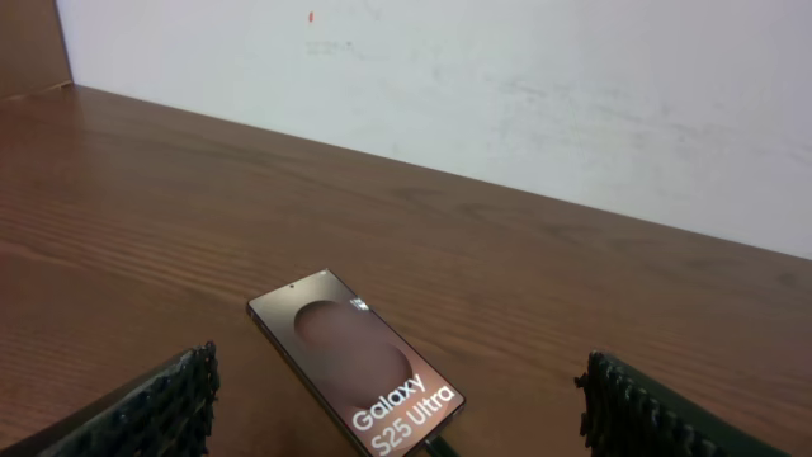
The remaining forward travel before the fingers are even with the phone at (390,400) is 0.12 m.
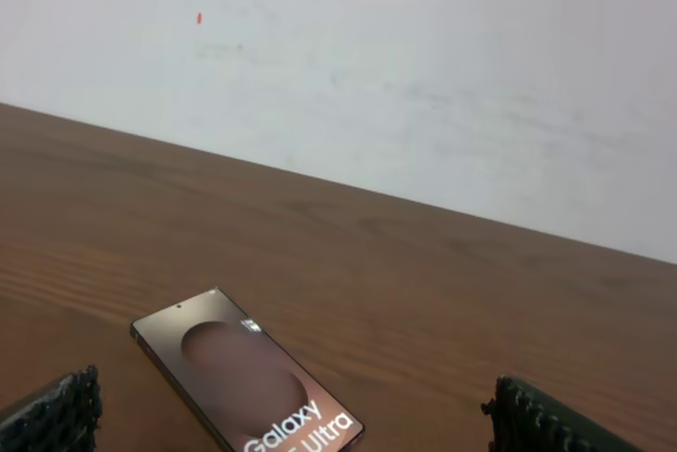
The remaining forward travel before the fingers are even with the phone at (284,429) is 0.12 m.
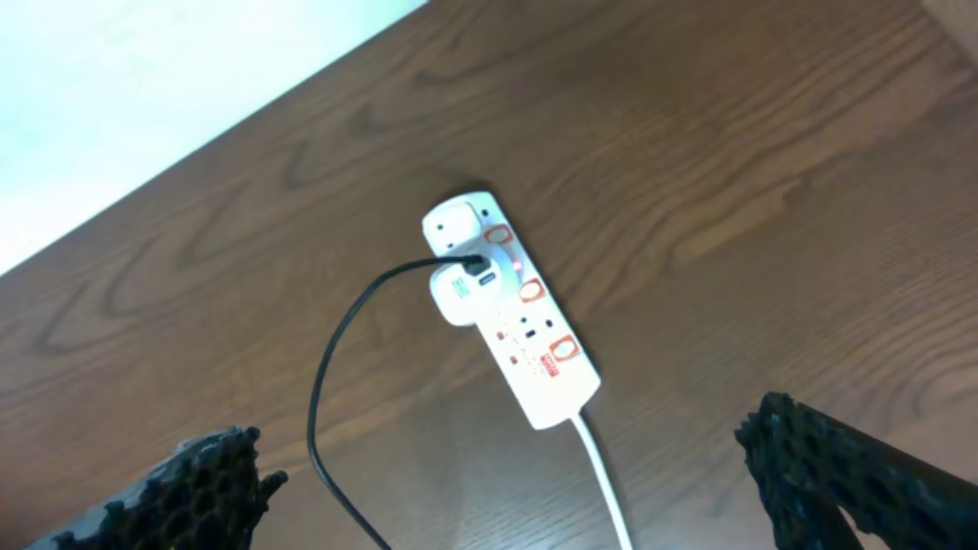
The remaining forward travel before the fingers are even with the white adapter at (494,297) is 0.27 m.
